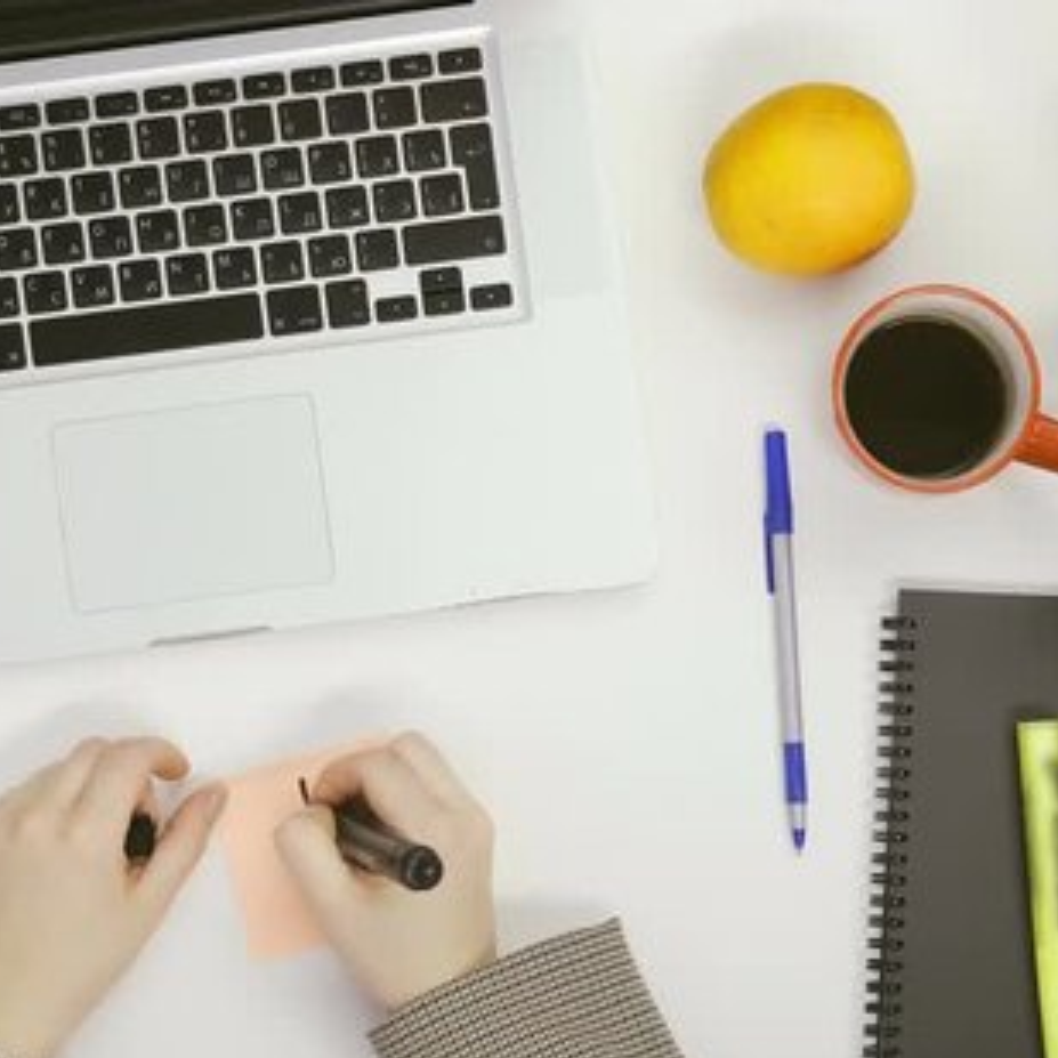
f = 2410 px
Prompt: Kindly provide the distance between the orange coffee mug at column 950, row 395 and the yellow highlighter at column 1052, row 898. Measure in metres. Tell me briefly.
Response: approx 0.187 m

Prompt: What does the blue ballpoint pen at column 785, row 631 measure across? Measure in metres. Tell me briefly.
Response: Approximately 0.008 m.

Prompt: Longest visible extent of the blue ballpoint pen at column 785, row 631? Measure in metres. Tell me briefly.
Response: Around 0.154 m long.

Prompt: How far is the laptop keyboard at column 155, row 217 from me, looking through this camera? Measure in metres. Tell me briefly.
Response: Depth: 0.860 m.

